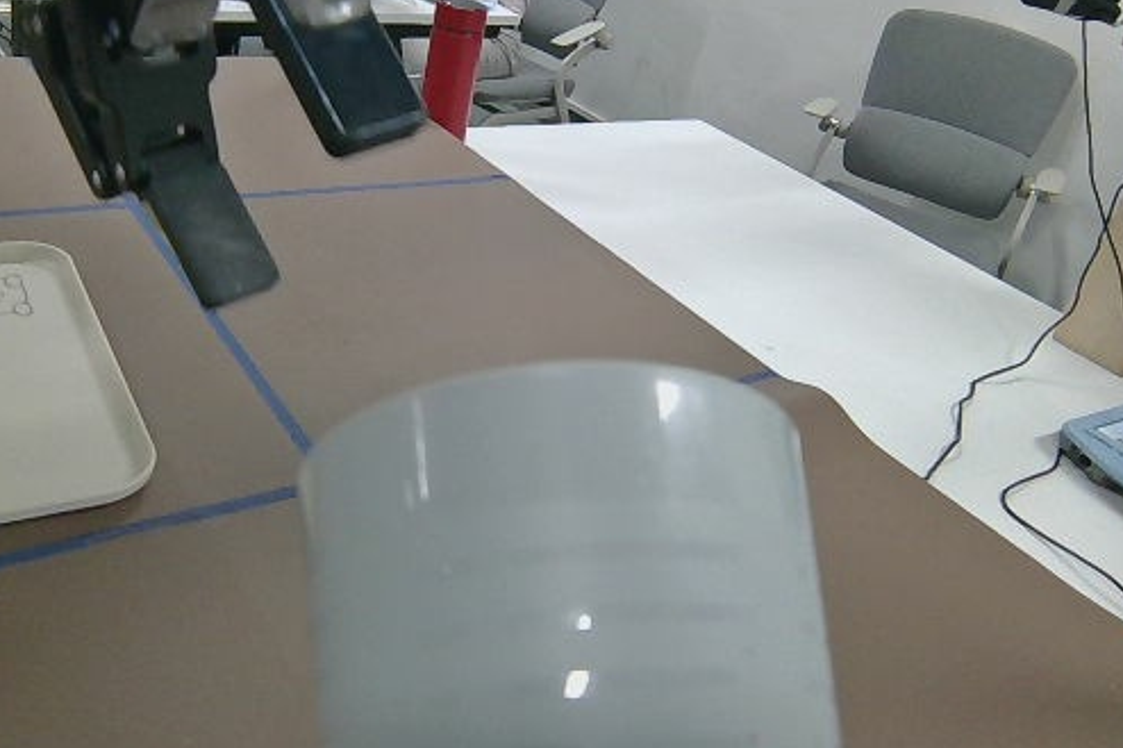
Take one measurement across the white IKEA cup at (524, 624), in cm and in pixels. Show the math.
True size ~ 6.1 cm
Edges: (317, 641), (820, 602)
Size in pixels = sqrt((820 - 317)**2 + (641 - 602)**2) = 505 px
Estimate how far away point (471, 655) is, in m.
0.11
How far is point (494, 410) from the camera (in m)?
0.12
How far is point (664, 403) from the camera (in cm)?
11.8
